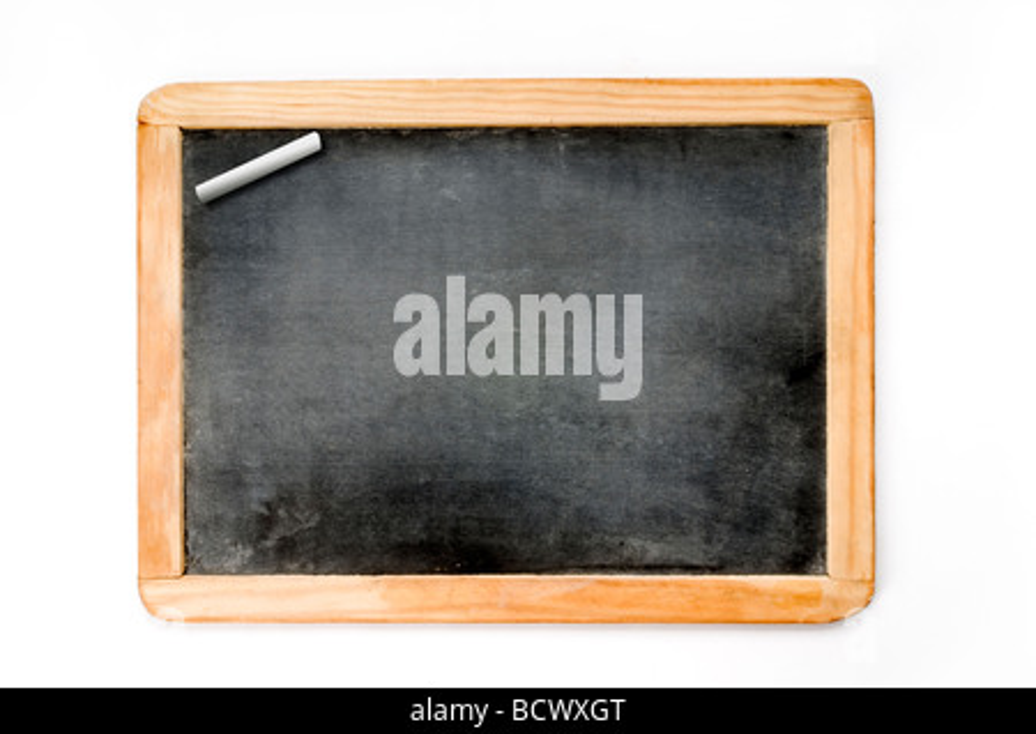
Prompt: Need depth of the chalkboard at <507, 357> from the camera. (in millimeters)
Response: 518mm

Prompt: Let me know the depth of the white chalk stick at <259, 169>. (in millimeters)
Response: 510mm

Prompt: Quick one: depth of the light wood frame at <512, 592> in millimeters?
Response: 516mm

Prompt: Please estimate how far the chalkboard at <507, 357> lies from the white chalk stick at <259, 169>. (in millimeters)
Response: 175mm

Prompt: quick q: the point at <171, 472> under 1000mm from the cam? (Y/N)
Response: Y

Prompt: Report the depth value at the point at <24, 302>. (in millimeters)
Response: 532mm

